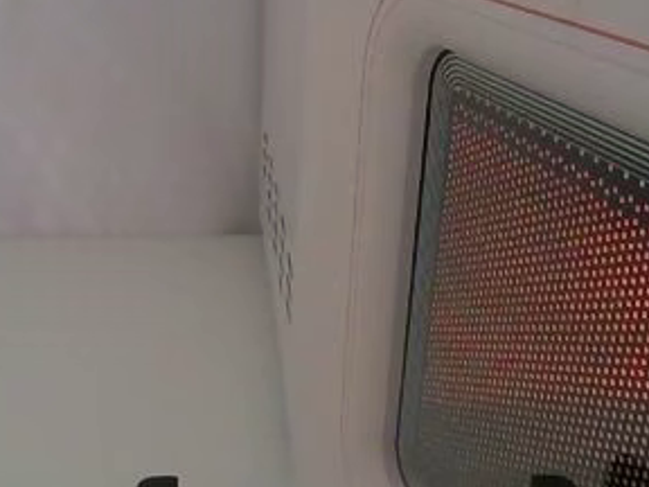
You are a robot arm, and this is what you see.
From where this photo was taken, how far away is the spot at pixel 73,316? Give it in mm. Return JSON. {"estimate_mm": 482}
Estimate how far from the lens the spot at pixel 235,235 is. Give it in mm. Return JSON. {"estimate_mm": 582}
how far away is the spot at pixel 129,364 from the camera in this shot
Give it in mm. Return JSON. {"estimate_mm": 448}
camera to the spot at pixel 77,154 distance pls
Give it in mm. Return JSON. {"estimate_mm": 546}
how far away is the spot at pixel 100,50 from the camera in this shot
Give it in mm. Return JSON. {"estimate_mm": 521}
